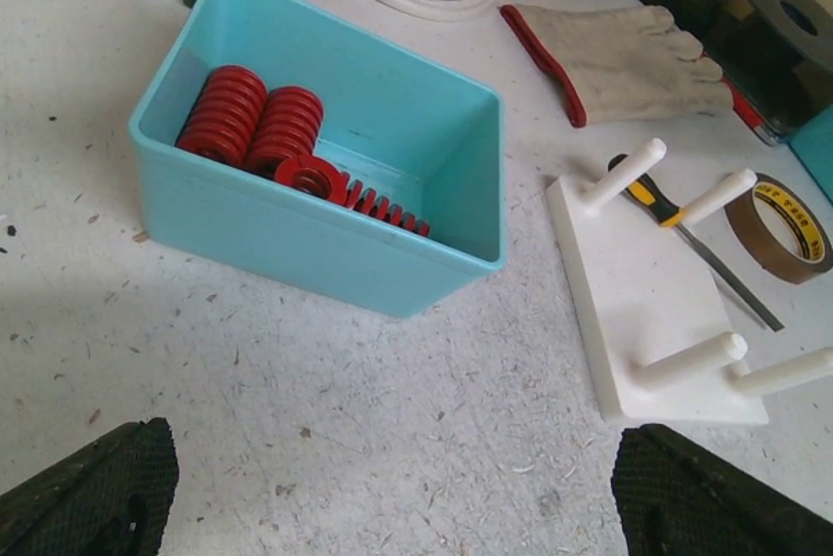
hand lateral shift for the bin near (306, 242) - Left 4 cm.
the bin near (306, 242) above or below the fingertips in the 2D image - Above.
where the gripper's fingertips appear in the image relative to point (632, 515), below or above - Above.
